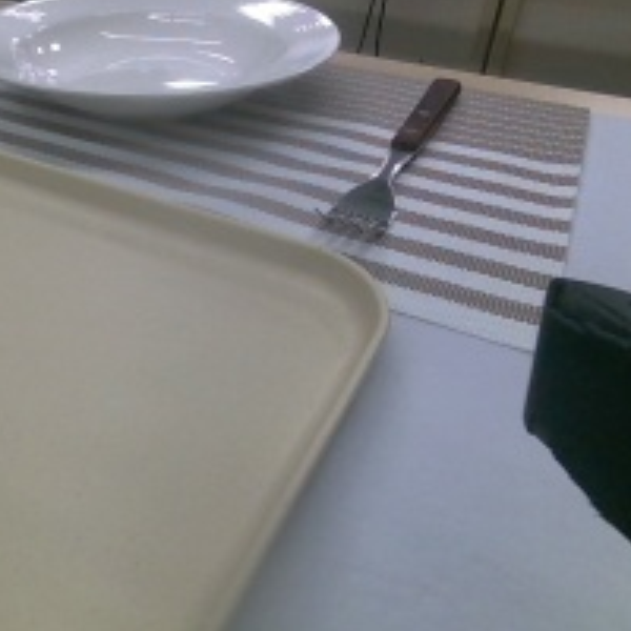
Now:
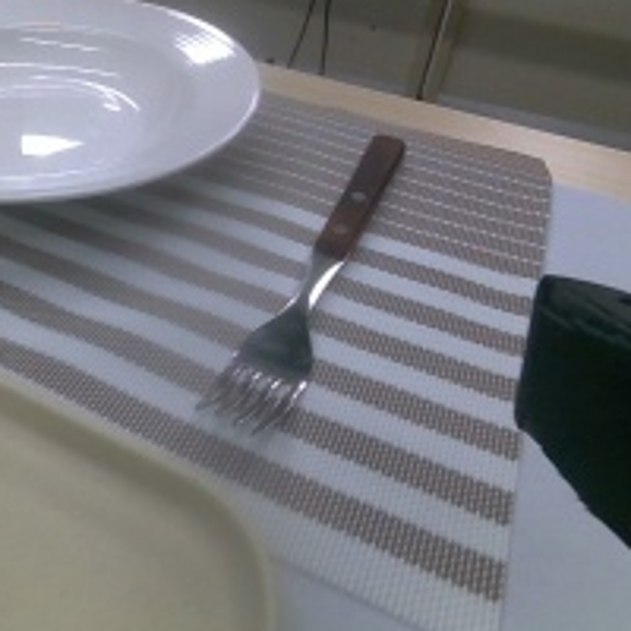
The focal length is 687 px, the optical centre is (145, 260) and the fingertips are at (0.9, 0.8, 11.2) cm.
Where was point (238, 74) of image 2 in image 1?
[322, 32]
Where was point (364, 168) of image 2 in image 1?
[429, 95]
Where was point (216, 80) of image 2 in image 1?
[303, 35]
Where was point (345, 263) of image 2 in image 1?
[415, 156]
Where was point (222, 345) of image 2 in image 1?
[322, 200]
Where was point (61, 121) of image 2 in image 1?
[176, 70]
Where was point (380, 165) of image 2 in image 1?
[441, 95]
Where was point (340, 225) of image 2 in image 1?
[411, 128]
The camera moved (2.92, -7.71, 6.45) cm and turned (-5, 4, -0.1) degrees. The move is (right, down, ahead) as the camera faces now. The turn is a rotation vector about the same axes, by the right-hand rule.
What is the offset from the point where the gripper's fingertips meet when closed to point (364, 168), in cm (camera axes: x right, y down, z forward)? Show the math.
In image 1: (429, 95)
Lens distortion: small
With the camera's turn undone = (429, 95) rotated by (5, -4, 0.1) degrees = (381, 36)
Shift in y = 36 − 168 = -132 px
Pixels from centre = 36 − 260 = -224 px
Depth = (focal length × move down − pixels from centre × move ahead) ÷ shift = (687 × (-7.71) − (-224) × 6.45) ÷ (-132) = (-5296.77 − (-1444.8)) ÷ (-132) = -3851.97 ÷ (-132) = 29.2 cm
Right of the camera = (x − centre x) × depth ÷ focal length = (364 − 145) × 29.2 ÷ 687 = 9.3 cm
Down from the camera = (y − centre y) × depth ÷ focal length = (168 − 260) × 29.2 ÷ 687 = -3.9 cm
Offset = (right, down, depth) − fingertips = (9.3, -3.9, 29.2) − (0.9, 0.8, 11.2) = (8.4, -4.7, 18.0) cm
Is that point where the fingertips would close? no
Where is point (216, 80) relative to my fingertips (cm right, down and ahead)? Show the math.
In image 1: (303, 35)
Lens distortion: small
With the camera's turn undone = (303, 35) rotated by (5, -4, 0.1) degrees = (258, -30)
Shift in y = -30 − 80 = -110 px
Pixels from centre = -30 − 260 = -290 px
Depth = (focal length × move down − pixels from centre × move ahead) ÷ shift = (687 × (-7.71) − (-290) × 6.45) ÷ (-110) = (-5296.77 − (-1870.5)) ÷ (-110) = -3426.27 ÷ (-110) = 31.1 cm
Right of the camera = (x − centre x) × depth ÷ focal length = (216 − 145) × 31.1 ÷ 687 = 3.2 cm
Down from the camera = (y − centre y) × depth ÷ focal length = (80 − 260) × 31.1 ÷ 687 = -8.1 cm
Offset = (right, down, depth) − fingertips = (3.2, -8.1, 31.1) − (0.9, 0.8, 11.2) = (2.3, -8.9, 19.9) cm
Is that point where the fingertips would close? no
